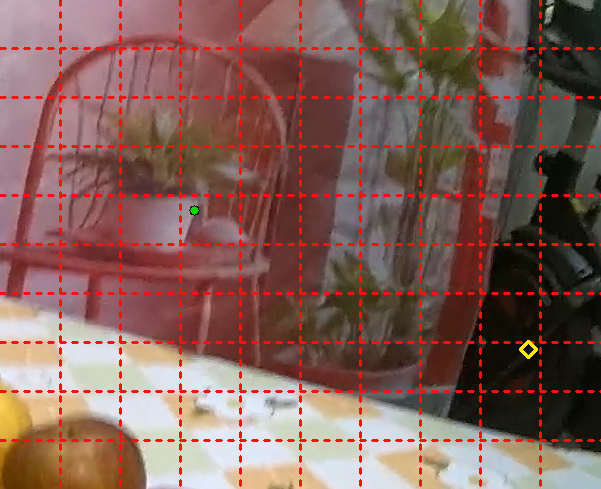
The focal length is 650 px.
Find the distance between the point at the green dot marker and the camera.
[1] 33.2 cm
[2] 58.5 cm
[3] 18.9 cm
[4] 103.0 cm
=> [4] 103.0 cm
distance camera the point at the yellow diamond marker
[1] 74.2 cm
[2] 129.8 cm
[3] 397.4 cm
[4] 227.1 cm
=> [2] 129.8 cm
